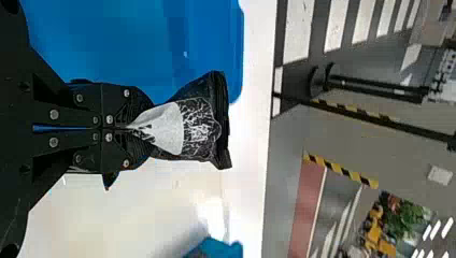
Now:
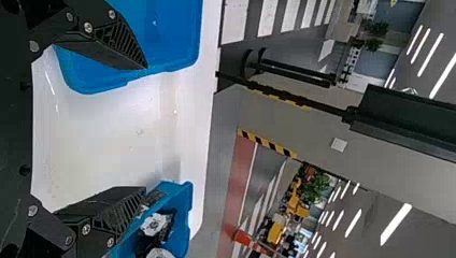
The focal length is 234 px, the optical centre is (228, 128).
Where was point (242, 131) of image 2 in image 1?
[309, 155]
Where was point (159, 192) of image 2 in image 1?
[201, 254]
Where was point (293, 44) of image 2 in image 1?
[367, 55]
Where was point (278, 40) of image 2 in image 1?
[348, 52]
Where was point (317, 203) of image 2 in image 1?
[407, 238]
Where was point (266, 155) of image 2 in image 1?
[338, 179]
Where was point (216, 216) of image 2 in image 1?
[281, 247]
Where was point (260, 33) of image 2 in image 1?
[327, 47]
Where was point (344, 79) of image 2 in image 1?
[437, 88]
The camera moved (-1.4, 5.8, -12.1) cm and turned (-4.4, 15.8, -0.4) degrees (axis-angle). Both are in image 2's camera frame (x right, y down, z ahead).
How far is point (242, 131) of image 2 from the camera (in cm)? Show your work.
In image 1: (309, 155)
Lens distortion: small
Without the rotation = (309, 155) rotated by (4.4, -15.8, 0.4) degrees = (241, 136)
Shift in y = 136 - 131 = 5 px, too small to triangulate
Depth ≈ 295.3 cm
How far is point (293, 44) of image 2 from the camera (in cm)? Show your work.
In image 1: (367, 55)
Lens distortion: small
Without the rotation = (367, 55) rotated by (4.4, -15.8, 0.4) degrees = (293, 45)
Shift in y = 45 - 44 = 1 px, too small to triangulate
Depth ≈ 379.7 cm
